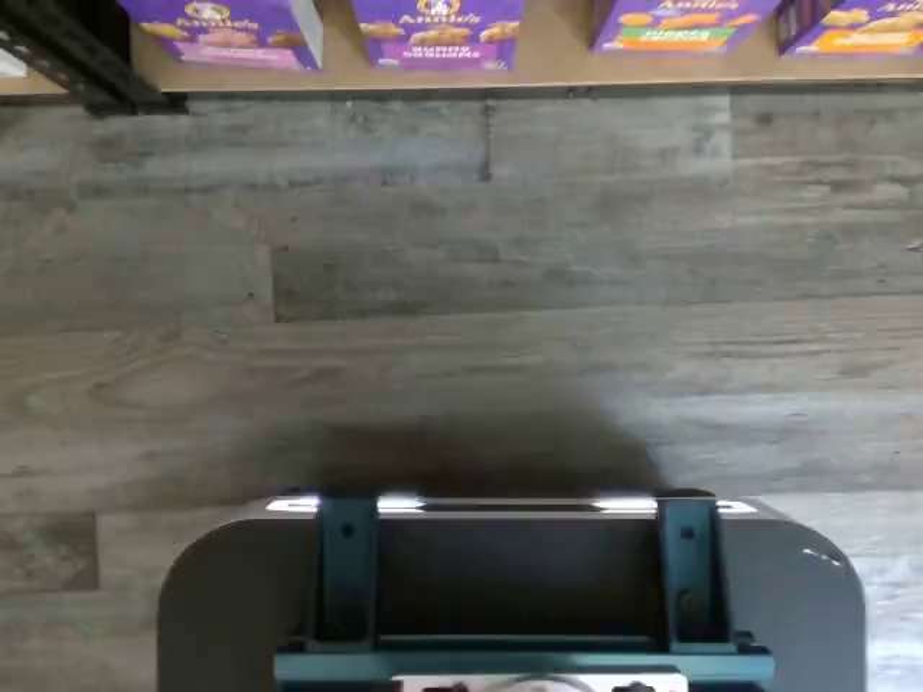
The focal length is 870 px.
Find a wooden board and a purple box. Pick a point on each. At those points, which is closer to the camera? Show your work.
Wooden board: at (555, 58), depth: about 87.7 cm
Purple box: at (411, 35), depth: about 76.6 cm
Comparison: 76.6 < 87.7
Closer to the camera: purple box
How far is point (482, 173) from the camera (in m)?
0.947
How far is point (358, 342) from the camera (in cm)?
94.6
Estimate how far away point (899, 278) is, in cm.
95.7
